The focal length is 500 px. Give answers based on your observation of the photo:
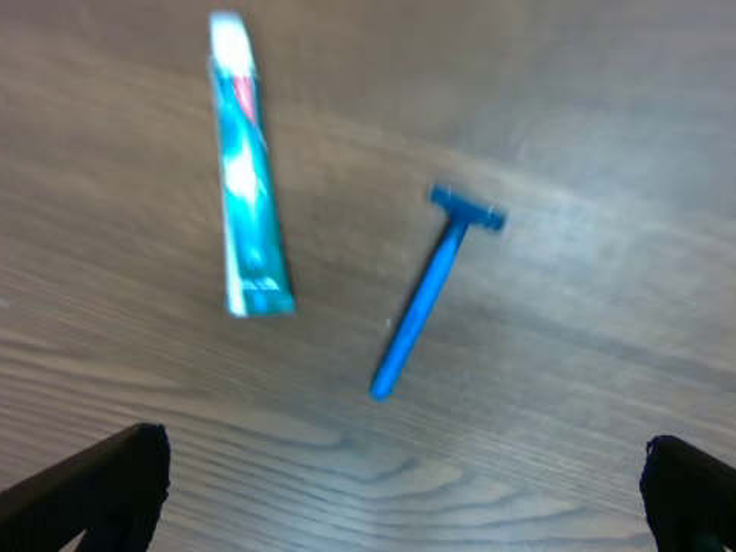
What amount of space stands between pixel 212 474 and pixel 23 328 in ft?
0.44

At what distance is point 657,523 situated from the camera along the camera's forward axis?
0.282 ft

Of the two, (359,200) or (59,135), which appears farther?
(59,135)

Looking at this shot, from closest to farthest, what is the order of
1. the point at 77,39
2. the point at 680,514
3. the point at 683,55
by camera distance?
the point at 680,514 < the point at 683,55 < the point at 77,39

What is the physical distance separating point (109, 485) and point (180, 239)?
21.2 cm

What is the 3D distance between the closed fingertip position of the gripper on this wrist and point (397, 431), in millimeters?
179

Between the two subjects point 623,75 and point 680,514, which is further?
point 623,75

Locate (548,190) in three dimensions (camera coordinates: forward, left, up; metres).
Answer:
(0.248, -0.092, 0.043)

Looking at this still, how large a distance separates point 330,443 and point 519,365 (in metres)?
0.11

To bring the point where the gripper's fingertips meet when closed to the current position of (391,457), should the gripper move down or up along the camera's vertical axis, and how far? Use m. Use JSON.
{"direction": "down", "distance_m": 0.064}

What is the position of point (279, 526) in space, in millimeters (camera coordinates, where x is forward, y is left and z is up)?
(280, 49, -140)

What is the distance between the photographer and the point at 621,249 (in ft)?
0.80

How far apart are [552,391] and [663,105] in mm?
156

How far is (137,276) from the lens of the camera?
282 mm

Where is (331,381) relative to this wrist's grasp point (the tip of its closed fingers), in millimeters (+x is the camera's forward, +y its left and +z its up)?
(175, 25, -23)

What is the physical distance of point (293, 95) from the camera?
0.865ft

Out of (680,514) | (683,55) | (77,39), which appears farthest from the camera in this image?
(77,39)

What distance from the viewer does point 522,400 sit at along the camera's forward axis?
0.26 metres

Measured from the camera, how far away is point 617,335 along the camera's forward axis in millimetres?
248

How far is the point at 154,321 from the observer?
0.925 feet

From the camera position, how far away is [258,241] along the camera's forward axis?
0.26 meters

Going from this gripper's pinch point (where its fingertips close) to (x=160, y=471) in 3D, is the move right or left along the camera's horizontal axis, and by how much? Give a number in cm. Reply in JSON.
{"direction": "left", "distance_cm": 4.5}

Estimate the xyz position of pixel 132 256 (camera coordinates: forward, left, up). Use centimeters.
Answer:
(28.1, 12.8, 1.0)

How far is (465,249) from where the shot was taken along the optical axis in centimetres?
25.6

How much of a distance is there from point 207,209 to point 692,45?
0.858 ft

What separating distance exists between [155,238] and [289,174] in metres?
0.08
